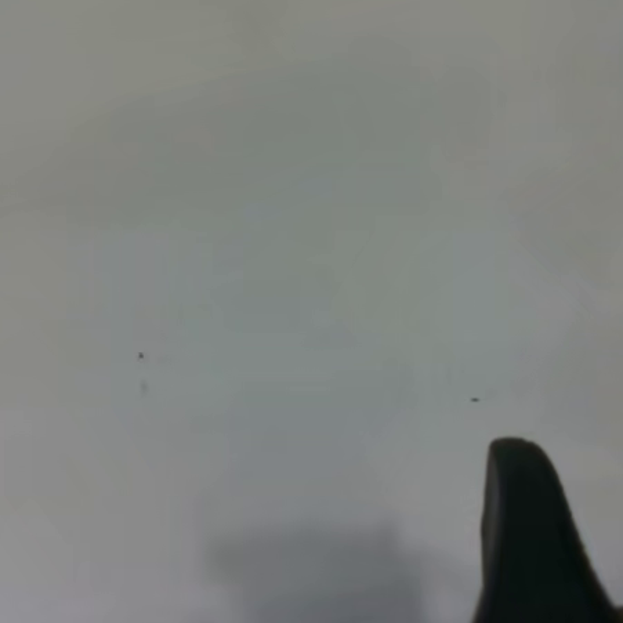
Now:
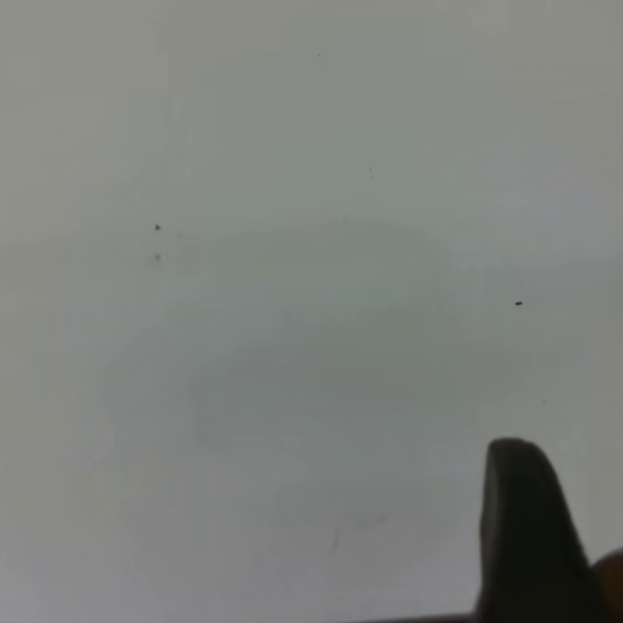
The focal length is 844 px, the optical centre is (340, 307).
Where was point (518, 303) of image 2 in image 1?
[475, 403]
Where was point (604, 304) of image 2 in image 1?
[550, 397]
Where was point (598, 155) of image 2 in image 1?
[539, 242]
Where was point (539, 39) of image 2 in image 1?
[477, 115]
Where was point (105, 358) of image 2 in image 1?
[116, 499]
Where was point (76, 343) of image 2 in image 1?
[87, 487]
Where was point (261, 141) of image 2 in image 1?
[224, 258]
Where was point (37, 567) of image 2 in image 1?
out of view
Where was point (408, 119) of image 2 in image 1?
[359, 220]
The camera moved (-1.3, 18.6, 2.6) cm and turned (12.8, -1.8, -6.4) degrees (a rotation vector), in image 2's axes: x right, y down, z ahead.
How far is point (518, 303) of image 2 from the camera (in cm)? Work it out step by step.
Match in image 1: (475, 403)
Lens distortion: small
With the camera's turn undone = (475, 403) rotated by (-12.8, 1.8, 6.4) degrees = (487, 620)
Parallax in y = 620 - 303 = 317 px
Pixels from centre = 620 - 307 = 313 px
Depth = (focal length * move down - pixels from centre * move ahead) / parallax = (844 * 18.6 - 313 * 2.6) / 317 = (15698.4 - 813.8) / 317 = 14884.6 / 317 = 47.0 cm
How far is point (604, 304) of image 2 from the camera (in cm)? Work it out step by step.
Match in image 1: (550, 397)
Lens distortion: small
With the camera's turn undone = (550, 397) rotated by (-12.8, 1.8, 6.4) degrees = (568, 624)
Parallax in y = 624 - 304 = 320 px
Pixels from centre = 624 - 307 = 317 px
Depth = (focal length * move down - pixels from centre * move ahead) / parallax = (844 * 18.6 - 317 * 2.6) / 320 = (15698.4 - 824.2) / 320 = 14874.2 / 320 = 46.5 cm
